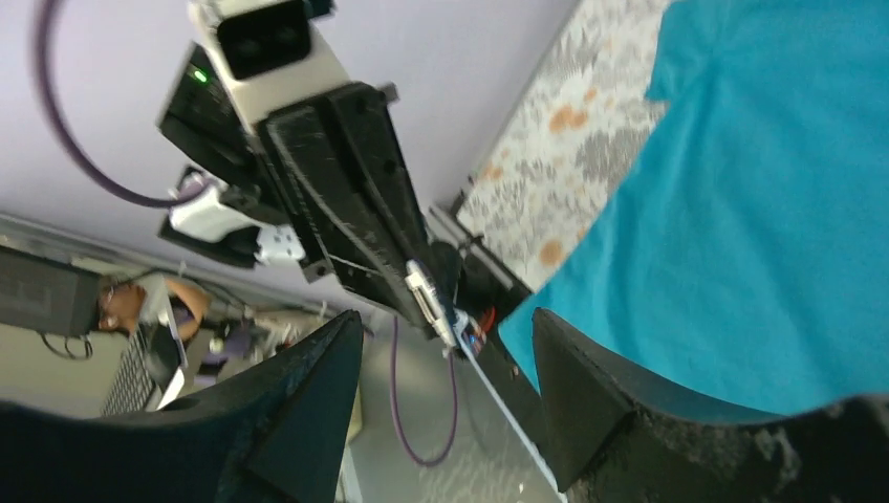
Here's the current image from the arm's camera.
### How far must the arm move sideways so the gripper is aligned with the cloth at x=720, y=280? (Unit: cm) Use signs: + is right.
+25.2

### how far is the cloth at x=720, y=280 in front of gripper along the direction its pointing
(Unit: cm)
16.8

